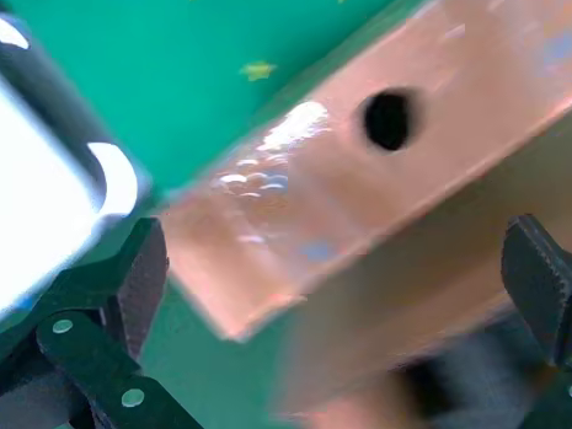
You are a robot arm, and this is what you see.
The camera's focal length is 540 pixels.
From the camera, how far is the spot at pixel 97,150?
A. 0.44 metres
B. 0.28 metres
C. 0.69 metres
D. 0.18 metres
Answer: A.
how far past the spot at pixel 377,153 is the spot at pixel 64,111, depth-wise
A. 0.57 metres
B. 0.88 metres
C. 0.24 metres
D. 0.37 metres
Answer: C.
Estimate depth: the spot at pixel 518,59.
A. 0.18 metres
B. 0.04 metres
C. 0.08 metres
Answer: A.
depth of the spot at pixel 175,121
A. 0.06 metres
B. 0.22 metres
C. 0.12 metres
D. 0.42 metres
Answer: D.
Tell me how far into the scene the spot at pixel 278,257 sits, measured from the camera.
A. 0.20 metres
B. 0.36 metres
Answer: A.
Is the gap between the camera and the spot at pixel 256,9 smaller than 0.8 metres?
A. No
B. Yes
Answer: B.
Please compute the straight-line distance between the spot at pixel 278,257 and the spot at pixel 175,121.
A. 0.25 metres
B. 0.38 metres
Answer: A.
